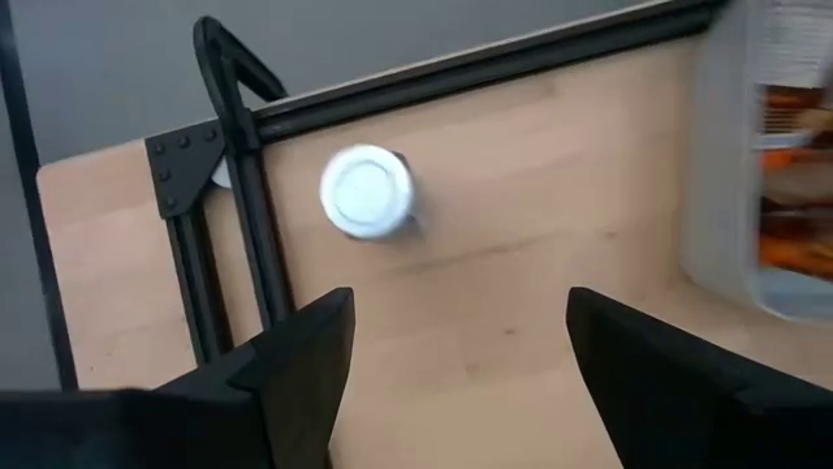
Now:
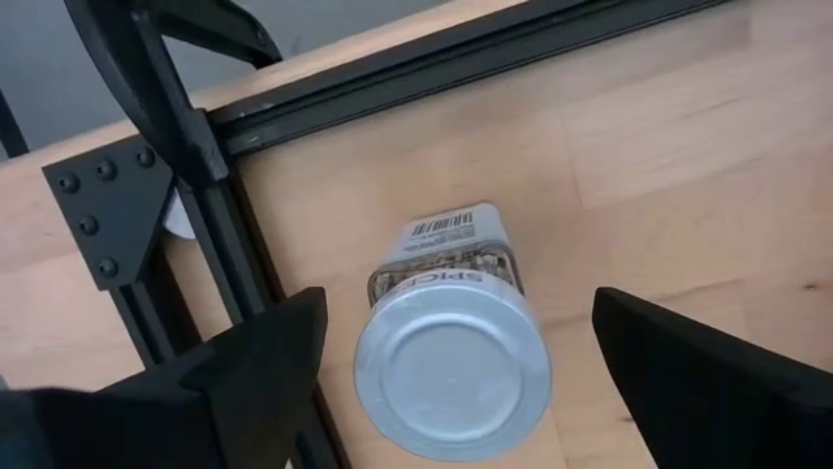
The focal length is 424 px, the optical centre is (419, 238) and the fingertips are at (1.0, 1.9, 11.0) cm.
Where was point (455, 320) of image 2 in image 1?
[370, 159]
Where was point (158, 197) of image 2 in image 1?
[212, 159]
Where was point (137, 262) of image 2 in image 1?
[189, 200]
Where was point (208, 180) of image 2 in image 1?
[247, 148]
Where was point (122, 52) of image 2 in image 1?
[216, 75]
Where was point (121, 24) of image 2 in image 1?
[217, 62]
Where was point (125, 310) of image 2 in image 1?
[173, 233]
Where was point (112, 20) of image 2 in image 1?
[213, 58]
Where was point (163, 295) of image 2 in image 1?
[200, 227]
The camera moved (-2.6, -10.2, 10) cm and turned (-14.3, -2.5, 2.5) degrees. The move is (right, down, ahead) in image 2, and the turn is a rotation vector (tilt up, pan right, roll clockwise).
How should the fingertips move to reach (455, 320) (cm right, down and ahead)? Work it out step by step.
Match in image 1: (370, 159)
Lens distortion: small
Without the rotation = (370, 159) rotated by (14.3, 2.5, -2.5) degrees = (379, 44)
Shift in y = 44 - 320 = -276 px
Pixels from centre = 44 - 238 = -194 px
Depth = (focal length * move down - pixels from centre * move ahead) / shift = (424 * (-10.2) - (-194) * 10) / (-276) = (-4324.8 - (-1940)) / (-276) = -2384.8 / (-276) = 8.6 cm
Right of the camera = (x - centre x) * depth / focal length = (455 - 419) * 8.6 / 424 = 0.7 cm
Down from the camera = (y - centre y) * depth / focal length = (320 - 238) * 8.6 / 424 = 1.7 cm
Offset = (right, down, depth) - fingertips = (0.7, 1.7, 8.6) - (1.0, 1.9, 11.0) = (-0.3, -0.2, -2.4) cm
Between the fingers? maybe
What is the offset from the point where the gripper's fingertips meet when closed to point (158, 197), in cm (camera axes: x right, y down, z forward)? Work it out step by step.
Match in image 1: (212, 159)
Lens distortion: small
Without the rotation = (212, 159) rotated by (14.3, 2.5, -2.5) degrees = (213, 54)
Shift in y = 54 - 197 = -143 px
Pixels from centre = 54 - 238 = -184 px
Depth = (focal length * move down - pixels from centre * move ahead) / shift = (424 * (-10.2) - (-184) * 10) / (-143) = (-4324.8 - (-1840)) / (-143) = -2484.8 / (-143) = 17.4 cm
Right of the camera: about -10.9 cm
Down from the camera: about -1.7 cm
Offset = (right, down, depth) - fingertips = (-10.9, -1.7, 17.4) - (1.0, 1.9, 11.0) = (-11.9, -3.6, 6.4) cm
Between the fingers? no
